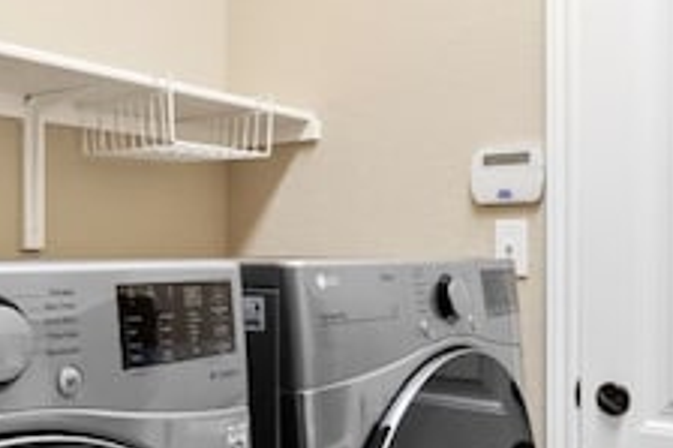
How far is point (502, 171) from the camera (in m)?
1.84
